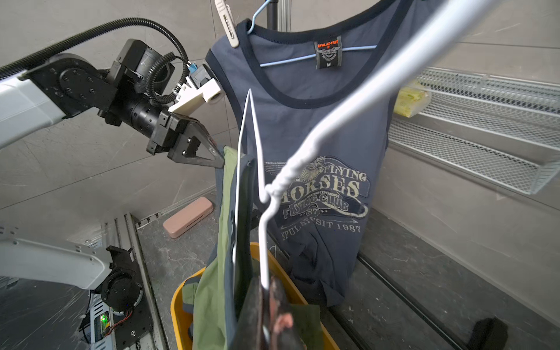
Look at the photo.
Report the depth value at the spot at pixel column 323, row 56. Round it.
approximately 12 in
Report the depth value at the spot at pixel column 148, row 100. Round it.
approximately 12 in
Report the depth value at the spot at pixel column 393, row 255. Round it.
approximately 22 in
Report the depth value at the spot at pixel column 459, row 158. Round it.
approximately 17 in
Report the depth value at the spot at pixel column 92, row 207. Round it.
approximately 25 in
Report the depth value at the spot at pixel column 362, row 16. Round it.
approximately 12 in
